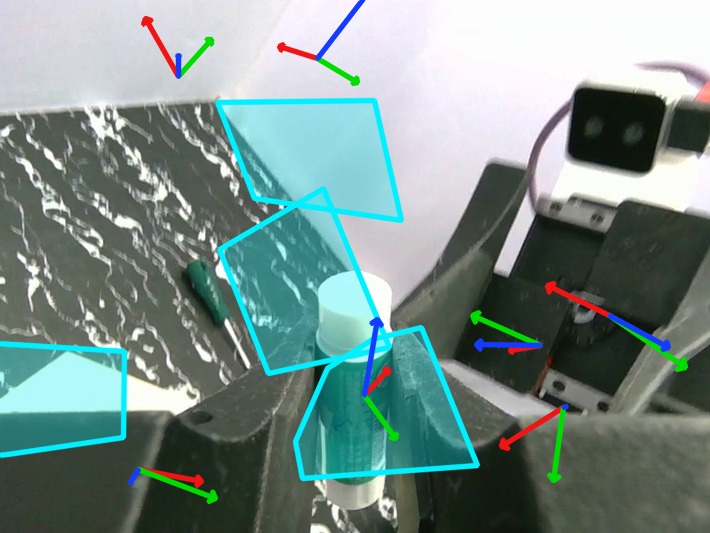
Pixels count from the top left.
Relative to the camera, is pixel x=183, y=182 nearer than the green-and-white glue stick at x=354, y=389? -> Nope.
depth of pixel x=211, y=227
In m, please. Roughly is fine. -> 0.68
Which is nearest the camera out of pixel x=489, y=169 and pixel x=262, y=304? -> pixel x=489, y=169
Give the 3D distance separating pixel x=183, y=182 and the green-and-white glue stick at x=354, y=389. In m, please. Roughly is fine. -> 0.65
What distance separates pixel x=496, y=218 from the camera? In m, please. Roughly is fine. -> 0.21
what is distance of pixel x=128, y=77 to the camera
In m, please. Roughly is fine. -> 0.67
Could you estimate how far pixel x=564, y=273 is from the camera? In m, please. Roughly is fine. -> 0.23
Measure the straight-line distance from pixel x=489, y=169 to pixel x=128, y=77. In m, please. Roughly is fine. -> 0.62
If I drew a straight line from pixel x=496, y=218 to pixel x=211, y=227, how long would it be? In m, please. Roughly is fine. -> 0.54
